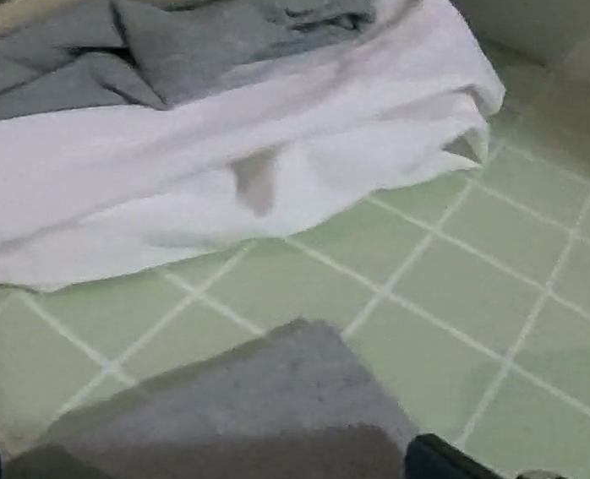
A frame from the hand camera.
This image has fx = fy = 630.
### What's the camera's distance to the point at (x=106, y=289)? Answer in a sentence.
From the lens, the point at (x=106, y=289) is about 18.8 cm away.

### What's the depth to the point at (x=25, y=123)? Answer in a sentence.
Looking through the camera, the point at (x=25, y=123) is about 17.6 cm away.

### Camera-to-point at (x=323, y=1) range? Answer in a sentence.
In this image, the depth of the point at (x=323, y=1) is roughly 21.4 cm.

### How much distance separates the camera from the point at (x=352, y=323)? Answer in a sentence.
From the lens, the point at (x=352, y=323) is about 18.5 cm away.

